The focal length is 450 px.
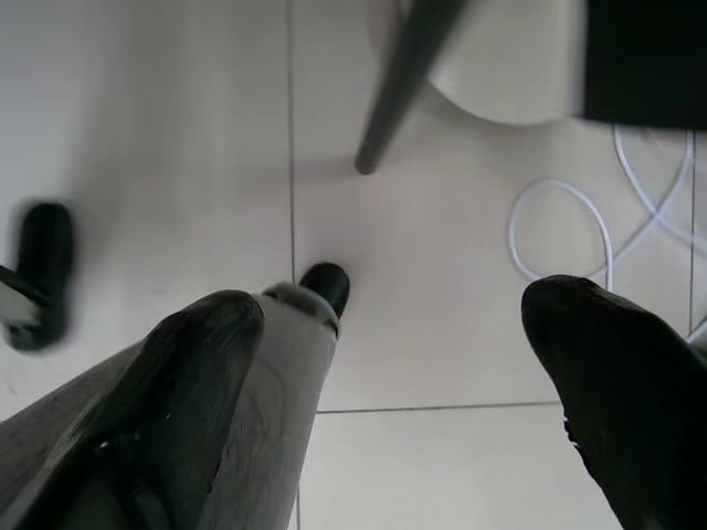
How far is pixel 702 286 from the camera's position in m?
0.610

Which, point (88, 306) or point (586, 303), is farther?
point (88, 306)

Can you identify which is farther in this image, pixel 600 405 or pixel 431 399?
pixel 431 399

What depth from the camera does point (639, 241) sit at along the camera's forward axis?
0.612 meters

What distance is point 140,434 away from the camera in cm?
5.8

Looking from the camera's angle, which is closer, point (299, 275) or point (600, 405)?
point (600, 405)

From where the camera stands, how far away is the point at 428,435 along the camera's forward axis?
608 millimetres

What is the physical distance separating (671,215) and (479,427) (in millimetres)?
393

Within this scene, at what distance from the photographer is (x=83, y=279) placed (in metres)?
0.570

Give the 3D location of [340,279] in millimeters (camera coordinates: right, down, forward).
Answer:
(-17, 30, 576)

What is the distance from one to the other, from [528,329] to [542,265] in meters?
0.549

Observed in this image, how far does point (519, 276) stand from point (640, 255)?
0.572 feet

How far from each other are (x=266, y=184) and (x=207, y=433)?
1.770 feet

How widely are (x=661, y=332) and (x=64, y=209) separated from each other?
2.175 ft

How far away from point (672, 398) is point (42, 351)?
2.217ft

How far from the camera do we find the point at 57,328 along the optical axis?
1.824 feet

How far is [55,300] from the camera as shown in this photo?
1.788 feet

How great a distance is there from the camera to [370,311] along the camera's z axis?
1.945 feet

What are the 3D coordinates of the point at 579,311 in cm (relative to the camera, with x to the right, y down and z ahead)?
(4.1, 1.0, 8.1)

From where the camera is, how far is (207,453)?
0.243 ft

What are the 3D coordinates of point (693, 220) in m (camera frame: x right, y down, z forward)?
(0.468, -0.049, 0.611)
